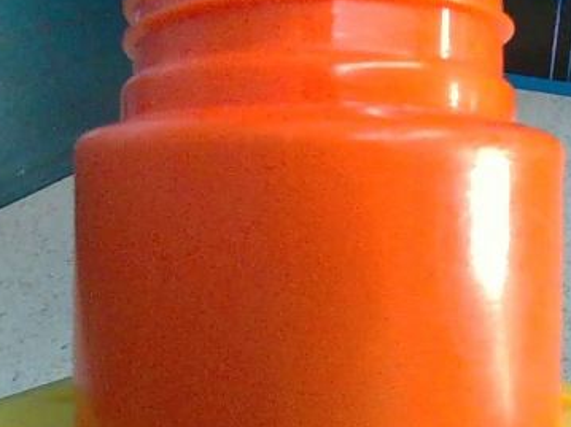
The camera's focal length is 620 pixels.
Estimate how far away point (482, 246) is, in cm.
4.8
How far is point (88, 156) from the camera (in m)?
0.053
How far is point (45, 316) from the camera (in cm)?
36.5
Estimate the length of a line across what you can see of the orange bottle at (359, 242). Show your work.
Physical size ≈ 4.3 cm
Edges: (76, 241), (560, 243)
Size in the image = sqrt((560 - 76)^2 + (243 - 241)^2) = 484 px
